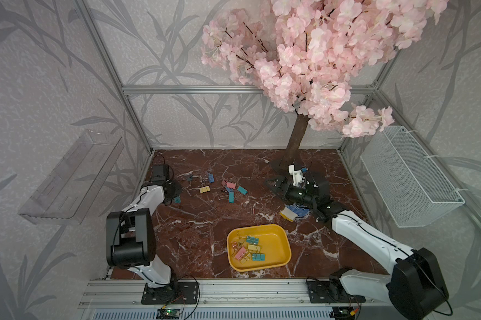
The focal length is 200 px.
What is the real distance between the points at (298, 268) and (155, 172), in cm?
67.2
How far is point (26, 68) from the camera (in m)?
0.552
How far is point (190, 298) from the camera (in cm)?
73.4
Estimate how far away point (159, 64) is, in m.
0.889
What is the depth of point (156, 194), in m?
0.623
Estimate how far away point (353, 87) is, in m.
0.954
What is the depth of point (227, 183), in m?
1.034
